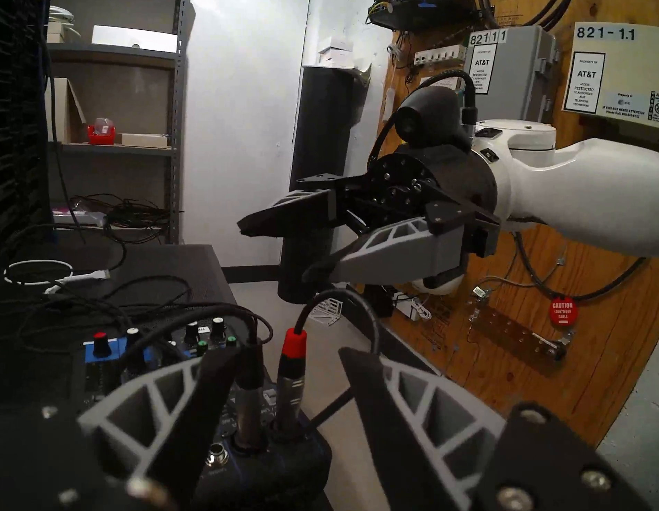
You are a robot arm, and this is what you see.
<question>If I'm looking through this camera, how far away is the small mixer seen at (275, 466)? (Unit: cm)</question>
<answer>17.0</answer>
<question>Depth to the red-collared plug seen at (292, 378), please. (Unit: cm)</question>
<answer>17.8</answer>
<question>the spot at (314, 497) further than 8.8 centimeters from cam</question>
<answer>yep</answer>
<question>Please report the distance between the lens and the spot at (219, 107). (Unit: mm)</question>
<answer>1617</answer>
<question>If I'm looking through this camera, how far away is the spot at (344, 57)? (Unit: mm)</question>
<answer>1572</answer>
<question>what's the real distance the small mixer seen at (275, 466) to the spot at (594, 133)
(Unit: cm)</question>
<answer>97.7</answer>
